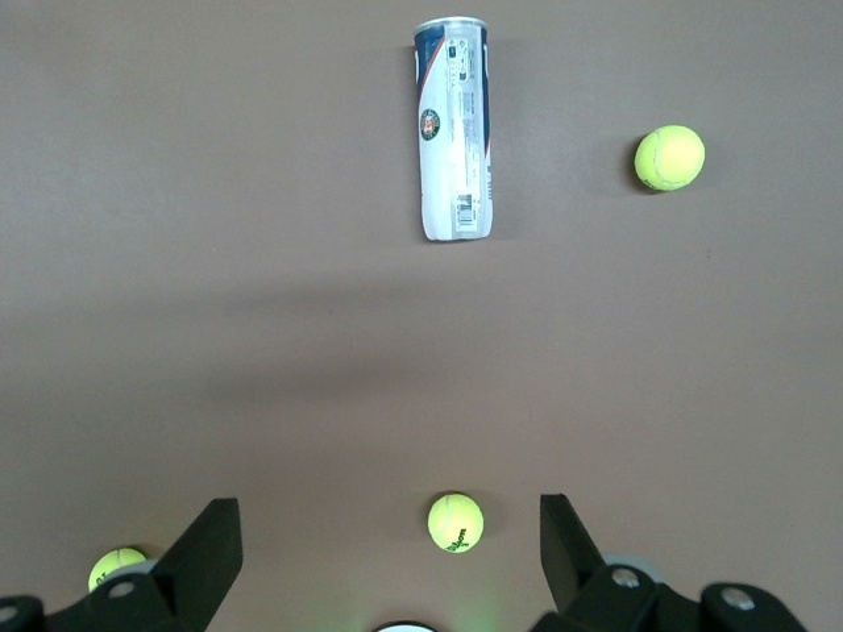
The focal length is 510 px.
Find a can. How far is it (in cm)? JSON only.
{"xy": [452, 49], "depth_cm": 48.4}
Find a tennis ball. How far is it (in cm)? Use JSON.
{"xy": [672, 152], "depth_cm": 51.4}
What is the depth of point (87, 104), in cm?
56.9
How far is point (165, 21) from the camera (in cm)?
54.8
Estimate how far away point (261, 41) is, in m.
0.551
